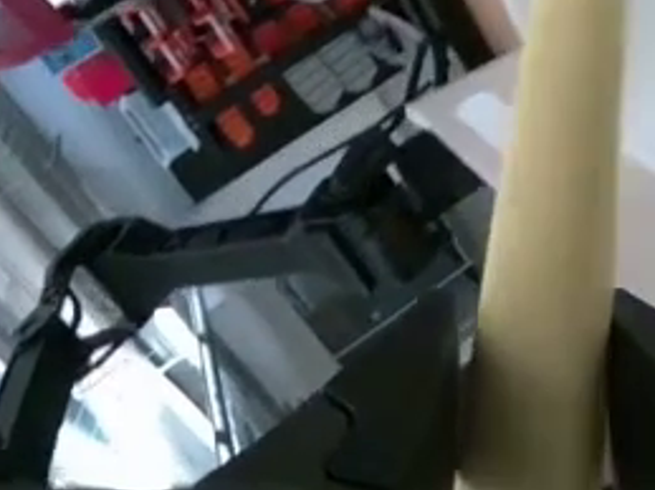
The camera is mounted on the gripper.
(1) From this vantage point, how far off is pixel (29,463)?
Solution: 59.8 centimetres
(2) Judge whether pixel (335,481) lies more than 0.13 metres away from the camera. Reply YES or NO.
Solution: NO
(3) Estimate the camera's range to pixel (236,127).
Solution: 271.4 centimetres
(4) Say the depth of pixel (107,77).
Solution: 212.2 centimetres
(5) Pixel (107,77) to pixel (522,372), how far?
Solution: 215.2 centimetres
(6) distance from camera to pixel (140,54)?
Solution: 212.9 centimetres
